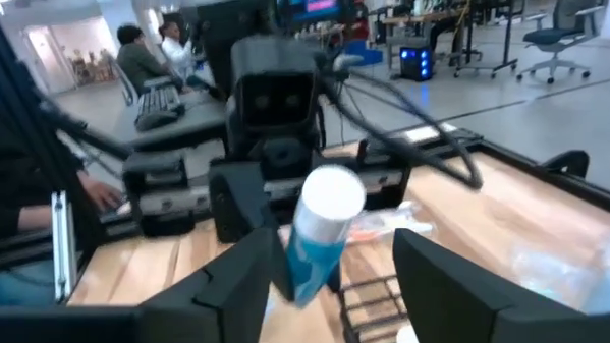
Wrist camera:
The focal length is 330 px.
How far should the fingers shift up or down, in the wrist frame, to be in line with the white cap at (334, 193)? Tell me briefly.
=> Offset is 1.0 cm up.
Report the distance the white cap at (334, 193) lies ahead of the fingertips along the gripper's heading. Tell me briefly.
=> 1.5 cm ahead.
